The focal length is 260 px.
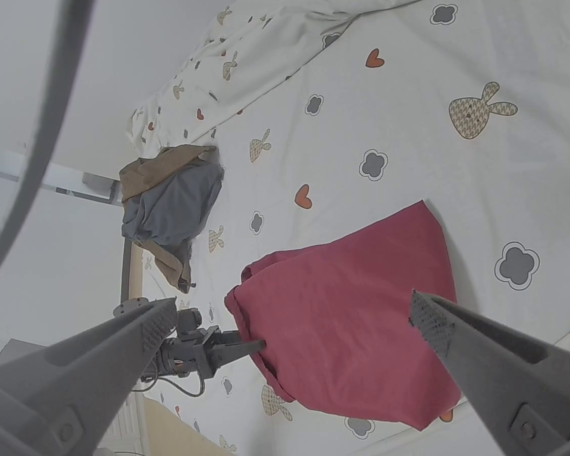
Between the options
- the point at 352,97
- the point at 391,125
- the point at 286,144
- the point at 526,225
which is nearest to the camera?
the point at 526,225

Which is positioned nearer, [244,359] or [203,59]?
[244,359]

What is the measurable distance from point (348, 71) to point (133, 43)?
1.06 metres

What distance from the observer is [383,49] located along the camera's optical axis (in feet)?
1.17

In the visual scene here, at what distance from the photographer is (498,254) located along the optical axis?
0.24 m

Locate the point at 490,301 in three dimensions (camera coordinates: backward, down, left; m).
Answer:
(-0.238, 0.089, -0.218)

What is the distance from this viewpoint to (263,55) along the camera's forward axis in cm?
53.3

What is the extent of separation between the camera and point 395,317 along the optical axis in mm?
264

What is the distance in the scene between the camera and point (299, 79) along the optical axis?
0.51 meters

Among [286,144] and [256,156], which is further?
[256,156]

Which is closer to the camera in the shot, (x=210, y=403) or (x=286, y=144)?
(x=286, y=144)

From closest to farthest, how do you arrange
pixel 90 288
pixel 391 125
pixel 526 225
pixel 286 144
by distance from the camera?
pixel 526 225 → pixel 391 125 → pixel 286 144 → pixel 90 288

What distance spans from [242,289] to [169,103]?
0.92 metres

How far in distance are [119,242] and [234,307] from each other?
3.12 metres

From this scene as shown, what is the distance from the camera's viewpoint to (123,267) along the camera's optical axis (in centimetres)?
286.9

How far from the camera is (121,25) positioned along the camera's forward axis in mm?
779

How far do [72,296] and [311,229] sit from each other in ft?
10.86

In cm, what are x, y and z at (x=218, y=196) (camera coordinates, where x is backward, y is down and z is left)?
(-70.1, -8.1, 18.1)

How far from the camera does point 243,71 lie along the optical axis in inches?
23.22

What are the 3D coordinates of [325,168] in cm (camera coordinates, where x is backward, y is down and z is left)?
(-43.3, -9.8, -6.8)

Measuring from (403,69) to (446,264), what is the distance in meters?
0.29

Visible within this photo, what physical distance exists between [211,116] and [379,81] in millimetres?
617

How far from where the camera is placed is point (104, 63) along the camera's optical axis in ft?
3.11
